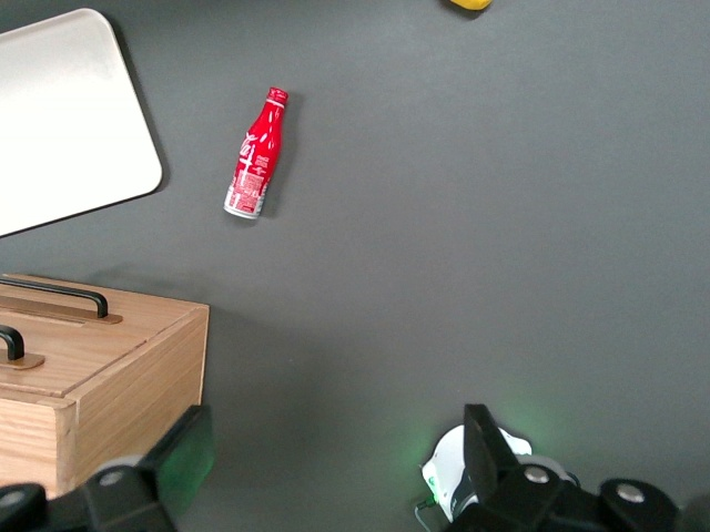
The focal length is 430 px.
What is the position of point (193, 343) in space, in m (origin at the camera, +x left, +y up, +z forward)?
(0.253, -0.116, 0.649)

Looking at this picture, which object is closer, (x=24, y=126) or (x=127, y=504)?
(x=127, y=504)

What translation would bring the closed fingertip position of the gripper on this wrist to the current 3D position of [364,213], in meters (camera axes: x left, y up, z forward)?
(-0.016, 0.136, 0.505)

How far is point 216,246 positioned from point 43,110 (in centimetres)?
32.6

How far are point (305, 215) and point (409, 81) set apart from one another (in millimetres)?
251

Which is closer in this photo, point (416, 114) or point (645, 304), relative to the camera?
point (416, 114)

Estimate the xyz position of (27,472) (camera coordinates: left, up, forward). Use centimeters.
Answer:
(29.4, -18.2, 37.4)

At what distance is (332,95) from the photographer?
2.065 feet

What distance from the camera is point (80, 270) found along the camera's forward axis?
0.686 meters

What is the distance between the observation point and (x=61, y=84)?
63.2 centimetres

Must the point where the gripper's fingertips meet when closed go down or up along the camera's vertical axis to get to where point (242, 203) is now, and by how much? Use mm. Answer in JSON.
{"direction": "up", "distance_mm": 145}

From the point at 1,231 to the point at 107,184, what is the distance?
7.61 inches

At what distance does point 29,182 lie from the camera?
660mm

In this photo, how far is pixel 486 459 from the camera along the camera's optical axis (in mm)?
107

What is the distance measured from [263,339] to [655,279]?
0.634 m

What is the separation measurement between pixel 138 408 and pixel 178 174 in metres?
0.347

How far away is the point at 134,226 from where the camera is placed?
0.671 metres

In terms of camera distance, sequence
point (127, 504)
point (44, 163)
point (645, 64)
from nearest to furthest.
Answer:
point (127, 504), point (645, 64), point (44, 163)

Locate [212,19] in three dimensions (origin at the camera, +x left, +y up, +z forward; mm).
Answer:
(214, 359, 614)

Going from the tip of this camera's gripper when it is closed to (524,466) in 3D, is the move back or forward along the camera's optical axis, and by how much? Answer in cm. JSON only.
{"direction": "back", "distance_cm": 5.6}

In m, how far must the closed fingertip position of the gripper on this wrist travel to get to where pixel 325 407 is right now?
0.597

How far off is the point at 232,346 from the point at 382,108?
1.464 feet

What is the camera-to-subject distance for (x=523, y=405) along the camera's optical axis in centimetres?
71.3

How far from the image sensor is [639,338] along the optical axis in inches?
27.11

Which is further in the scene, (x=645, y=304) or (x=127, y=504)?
(x=645, y=304)

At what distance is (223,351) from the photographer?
0.707 m

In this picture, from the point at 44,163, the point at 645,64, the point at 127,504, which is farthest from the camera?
the point at 44,163
